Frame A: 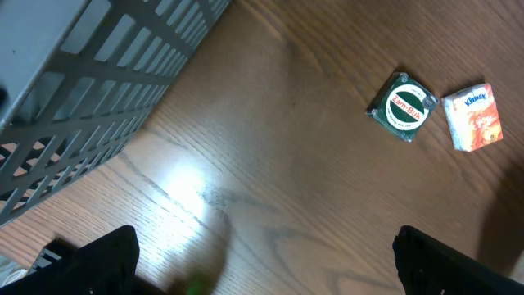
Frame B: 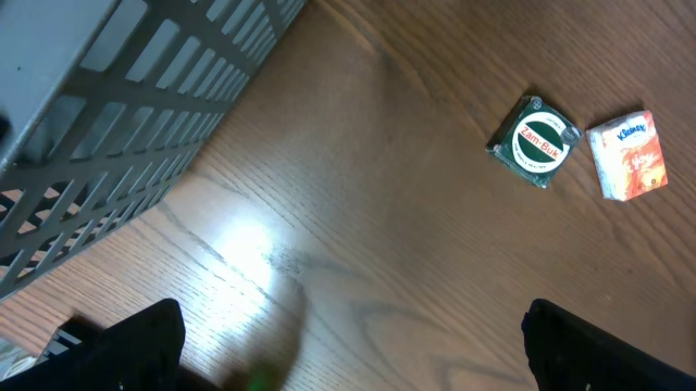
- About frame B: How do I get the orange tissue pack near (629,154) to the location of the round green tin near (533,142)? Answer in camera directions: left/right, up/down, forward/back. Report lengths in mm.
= 89 to the left; 11 up; 2 forward
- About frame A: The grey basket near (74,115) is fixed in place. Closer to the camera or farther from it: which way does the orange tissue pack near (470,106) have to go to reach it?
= closer
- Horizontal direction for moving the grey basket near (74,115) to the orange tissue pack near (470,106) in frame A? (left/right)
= right
